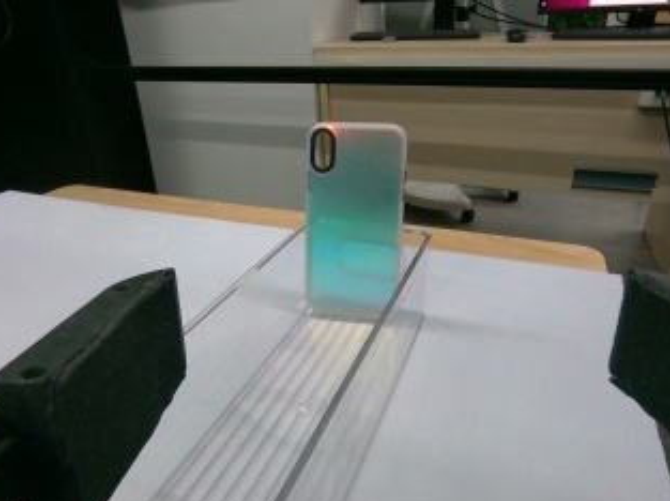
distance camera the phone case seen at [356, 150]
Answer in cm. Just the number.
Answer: 33.2
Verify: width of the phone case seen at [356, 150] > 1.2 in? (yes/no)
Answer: Yes.
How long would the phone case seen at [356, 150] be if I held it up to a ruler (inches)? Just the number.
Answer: 5.7
